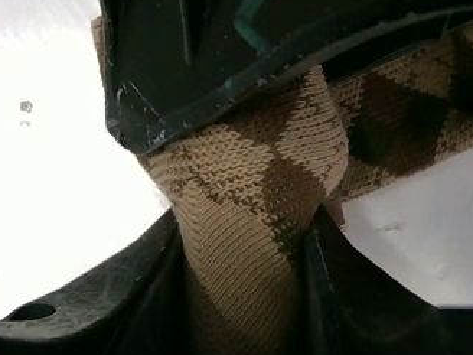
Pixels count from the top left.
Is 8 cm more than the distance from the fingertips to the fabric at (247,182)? Yes.
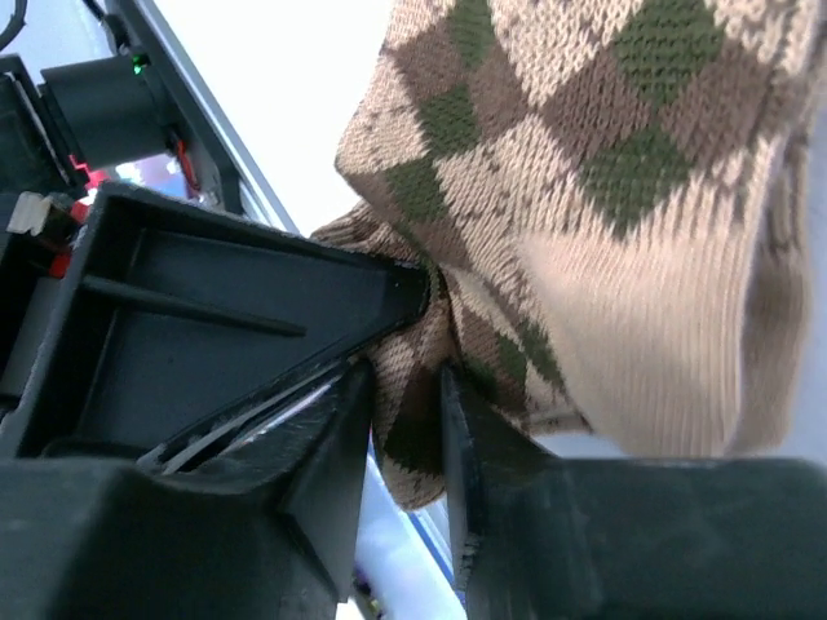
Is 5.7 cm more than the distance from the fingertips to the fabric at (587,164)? No.
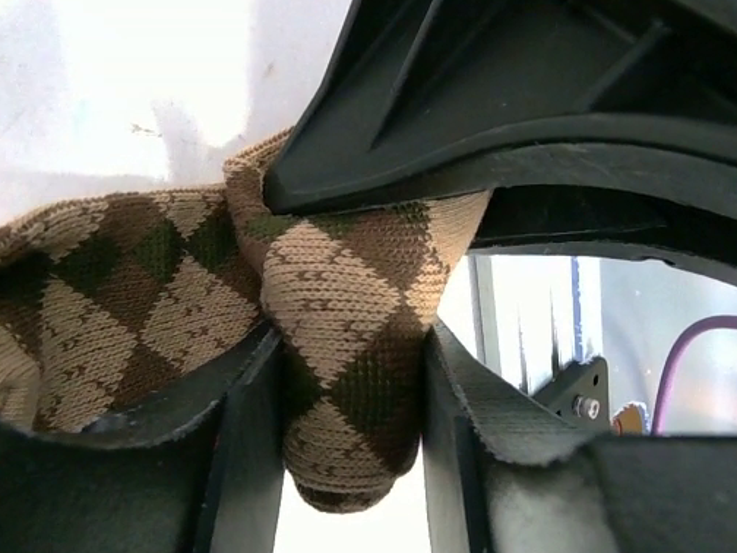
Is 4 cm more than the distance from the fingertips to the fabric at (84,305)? No.
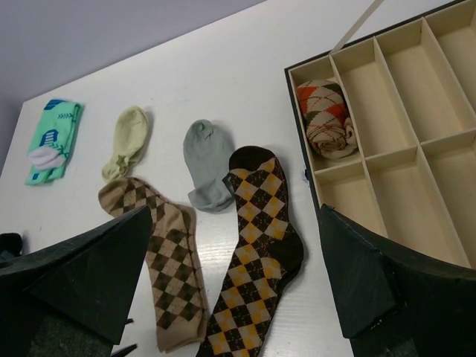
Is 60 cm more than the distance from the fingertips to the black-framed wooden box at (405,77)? Yes.
